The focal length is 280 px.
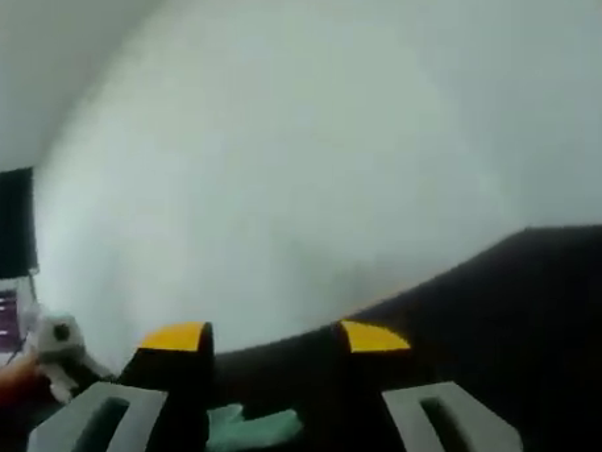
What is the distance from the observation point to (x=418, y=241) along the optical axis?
0.58 m

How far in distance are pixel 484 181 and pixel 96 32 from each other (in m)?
1.73

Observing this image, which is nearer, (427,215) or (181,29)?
(427,215)

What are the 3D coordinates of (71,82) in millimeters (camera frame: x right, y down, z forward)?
(-1332, -813, 1055)

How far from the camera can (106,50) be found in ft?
3.38

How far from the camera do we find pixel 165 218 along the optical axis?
873 mm

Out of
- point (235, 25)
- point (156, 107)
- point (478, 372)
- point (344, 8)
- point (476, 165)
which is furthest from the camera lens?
point (156, 107)

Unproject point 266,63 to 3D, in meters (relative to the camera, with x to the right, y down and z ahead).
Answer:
(-0.095, -0.485, 0.732)

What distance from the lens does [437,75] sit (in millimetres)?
541

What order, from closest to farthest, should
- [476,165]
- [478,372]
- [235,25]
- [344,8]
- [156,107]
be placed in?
[478,372], [476,165], [344,8], [235,25], [156,107]

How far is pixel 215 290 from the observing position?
0.79 metres

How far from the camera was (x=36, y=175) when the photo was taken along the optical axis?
5.082 ft

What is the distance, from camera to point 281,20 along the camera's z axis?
712 millimetres

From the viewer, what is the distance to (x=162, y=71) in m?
0.92

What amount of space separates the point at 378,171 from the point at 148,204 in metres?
0.80

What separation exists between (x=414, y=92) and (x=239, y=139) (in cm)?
49.8

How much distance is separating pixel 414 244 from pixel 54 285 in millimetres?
2134

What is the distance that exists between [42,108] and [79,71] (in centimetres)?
37.5

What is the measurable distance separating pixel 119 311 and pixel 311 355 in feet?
3.22

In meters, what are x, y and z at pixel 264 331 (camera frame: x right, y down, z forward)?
(-0.095, 0.292, 0.727)

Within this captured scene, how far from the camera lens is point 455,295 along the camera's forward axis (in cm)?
36.9

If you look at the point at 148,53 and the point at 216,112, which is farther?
the point at 148,53

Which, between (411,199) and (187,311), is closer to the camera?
(411,199)
